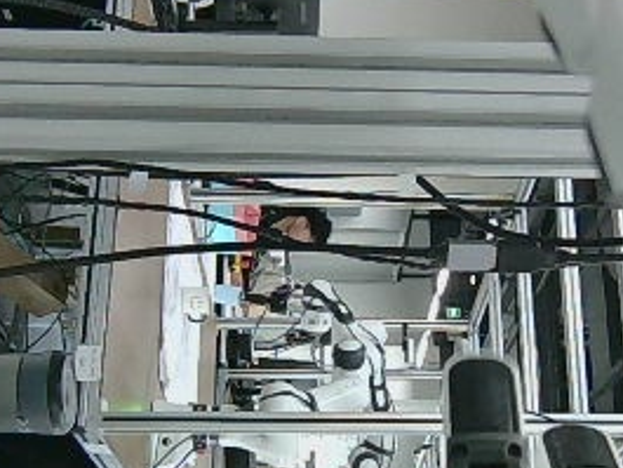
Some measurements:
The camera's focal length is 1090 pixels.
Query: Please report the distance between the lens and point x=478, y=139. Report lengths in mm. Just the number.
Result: 528
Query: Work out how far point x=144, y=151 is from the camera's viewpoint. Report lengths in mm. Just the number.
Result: 528
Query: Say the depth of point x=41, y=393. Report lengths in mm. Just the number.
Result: 958
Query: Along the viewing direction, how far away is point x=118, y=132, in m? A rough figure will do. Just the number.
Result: 0.53
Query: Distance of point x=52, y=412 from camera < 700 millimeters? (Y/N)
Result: N
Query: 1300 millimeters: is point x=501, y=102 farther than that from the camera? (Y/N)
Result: N
